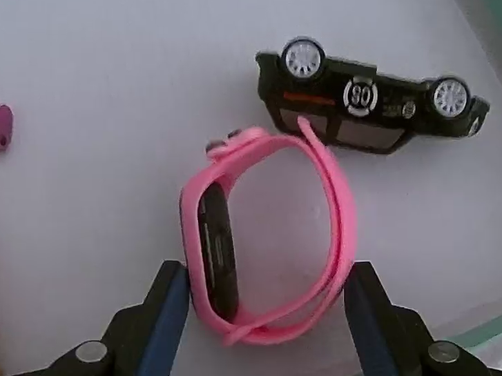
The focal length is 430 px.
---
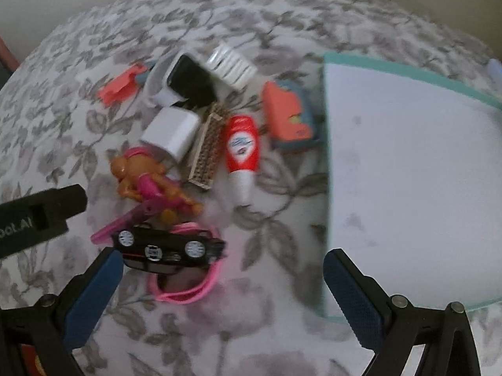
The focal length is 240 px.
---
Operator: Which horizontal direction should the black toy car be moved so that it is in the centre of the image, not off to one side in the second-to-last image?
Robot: Left
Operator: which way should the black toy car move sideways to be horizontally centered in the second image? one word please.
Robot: Right
